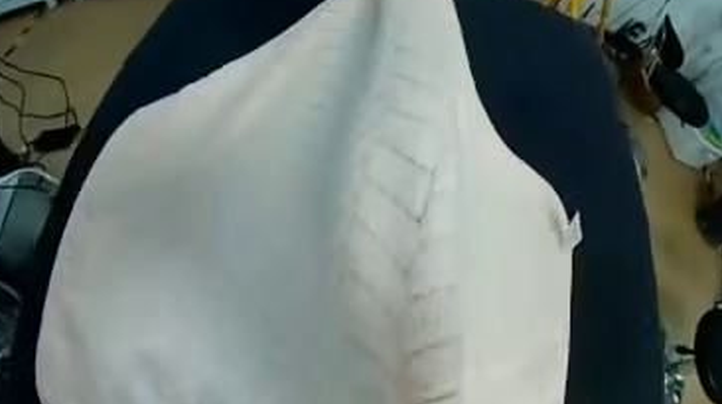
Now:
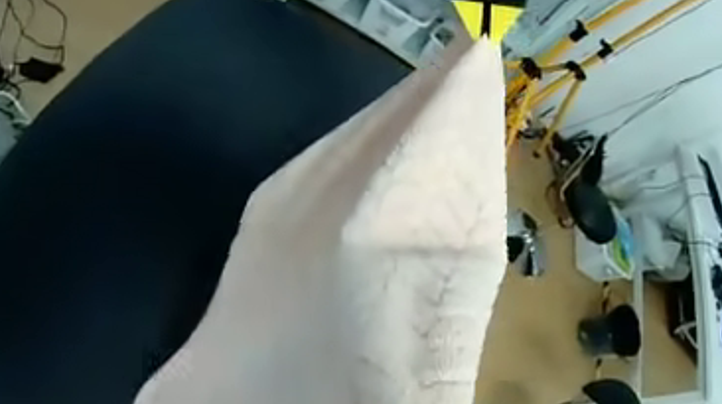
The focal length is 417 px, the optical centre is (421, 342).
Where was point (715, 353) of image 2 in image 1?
out of view
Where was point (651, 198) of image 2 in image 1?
[719, 70]
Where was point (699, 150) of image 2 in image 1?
out of view
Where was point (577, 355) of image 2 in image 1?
[704, 248]
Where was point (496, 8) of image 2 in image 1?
moved
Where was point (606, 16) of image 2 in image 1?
out of view
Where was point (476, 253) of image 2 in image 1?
moved
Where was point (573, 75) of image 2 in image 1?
out of view
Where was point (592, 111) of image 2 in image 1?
out of view
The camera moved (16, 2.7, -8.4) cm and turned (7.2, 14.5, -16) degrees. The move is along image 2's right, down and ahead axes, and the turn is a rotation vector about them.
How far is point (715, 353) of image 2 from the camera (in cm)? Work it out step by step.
In image 1: out of view, so can't triangulate
Estimated depth ≈ 145.9 cm
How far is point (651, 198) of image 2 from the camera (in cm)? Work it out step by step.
In image 1: (719, 70)
Lens distortion: too large to triangulate
Estimated depth ≈ 236.2 cm
